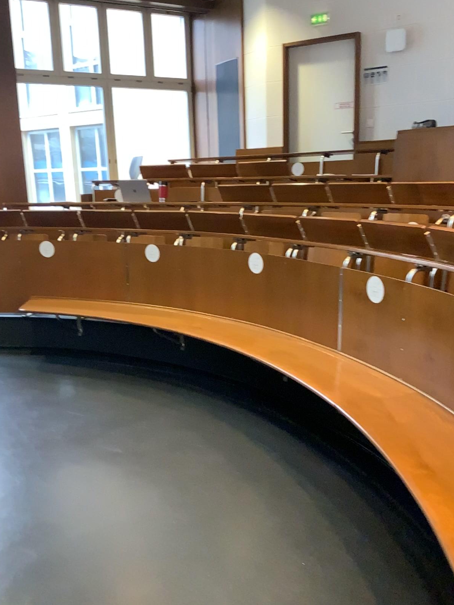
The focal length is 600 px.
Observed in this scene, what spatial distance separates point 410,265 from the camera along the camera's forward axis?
2.95 metres

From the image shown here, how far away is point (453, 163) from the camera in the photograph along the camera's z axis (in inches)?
181

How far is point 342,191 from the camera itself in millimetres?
4745

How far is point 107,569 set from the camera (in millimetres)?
2405

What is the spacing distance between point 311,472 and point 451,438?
0.93 metres

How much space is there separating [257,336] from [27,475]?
156cm

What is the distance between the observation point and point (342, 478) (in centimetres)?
305

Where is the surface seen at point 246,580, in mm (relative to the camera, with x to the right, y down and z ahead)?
(74, 1063, 2318)

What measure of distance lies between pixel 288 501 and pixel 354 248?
1.42m

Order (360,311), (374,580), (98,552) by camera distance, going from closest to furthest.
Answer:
(374,580) < (98,552) < (360,311)

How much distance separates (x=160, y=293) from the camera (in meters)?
4.82

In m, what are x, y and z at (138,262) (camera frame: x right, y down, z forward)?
(-0.72, -0.32, 4.93)

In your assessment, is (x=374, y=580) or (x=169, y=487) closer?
(x=374, y=580)

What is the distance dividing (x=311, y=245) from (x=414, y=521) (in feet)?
5.69

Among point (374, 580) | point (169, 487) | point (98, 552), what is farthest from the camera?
point (169, 487)

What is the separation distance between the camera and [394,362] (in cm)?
305

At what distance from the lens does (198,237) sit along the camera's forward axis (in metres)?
4.56

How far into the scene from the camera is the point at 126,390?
438 centimetres

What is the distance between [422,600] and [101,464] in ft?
5.86

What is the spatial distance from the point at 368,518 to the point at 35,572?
1418 mm

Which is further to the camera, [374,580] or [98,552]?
[98,552]

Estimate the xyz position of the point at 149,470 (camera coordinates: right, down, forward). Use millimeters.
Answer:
(-409, 887, 3210)
